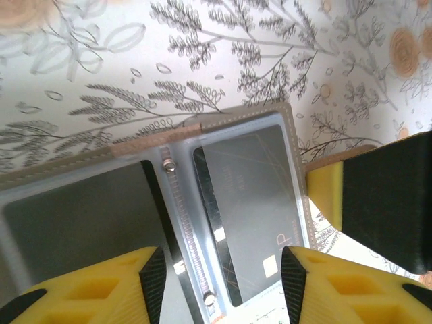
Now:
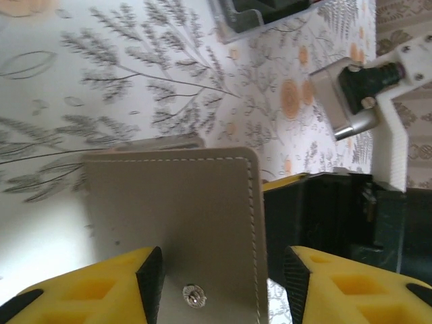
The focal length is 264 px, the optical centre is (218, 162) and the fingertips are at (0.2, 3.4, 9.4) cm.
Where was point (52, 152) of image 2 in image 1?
[148, 116]
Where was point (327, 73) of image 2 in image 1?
out of view
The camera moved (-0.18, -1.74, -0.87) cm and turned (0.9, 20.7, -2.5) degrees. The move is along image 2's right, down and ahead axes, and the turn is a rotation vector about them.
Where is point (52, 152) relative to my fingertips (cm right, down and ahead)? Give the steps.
In image 1: (148, 116)
Lens distortion: small
Without the rotation = (148, 116) rotated by (-0.9, -20.7, 2.5) degrees = (32, 106)
Disparity in y = 106 - 152 = -46 px
Pixels from centre = 106 - 162 = -56 px
Depth = (focal length * move down - pixels from centre * move ahead) / disparity = (264 * (-1.74) - (-56) * (-0.87)) / (-46) = (-459.36 - 48.72) / (-46) = -508.08 / (-46) = 11.0 cm
Right of the camera = (x - centre x) * depth / focal length = (52 - 218) * 11.0 / 264 = -6.9 cm
Down from the camera = (y - centre y) * depth / focal length = (152 - 162) * 11.0 / 264 = -0.4 cm
From the fingertips = (right, down, depth) - fingertips = (-6.9, -0.4, 11.0) - (0.2, 3.4, 9.4) = (-7.1, -3.8, 1.6) cm
Between the fingers? no
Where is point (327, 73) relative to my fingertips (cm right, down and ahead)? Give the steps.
In image 1: out of view, so can't triangulate
Depth by eye ≈ 13.5 cm
Right of the camera = (x - centre x) * depth / focal length = (327 - 218) * 13.5 / 264 = 5.6 cm
Down from the camera = (y - centre y) * depth / focal length = (73 - 162) * 13.5 / 264 = -4.6 cm
From the fingertips = (right, down, depth) - fingertips = (5.6, -4.6, 13.5) - (0.2, 3.4, 9.4) = (5.4, -8.0, 4.1) cm
Between the fingers? no
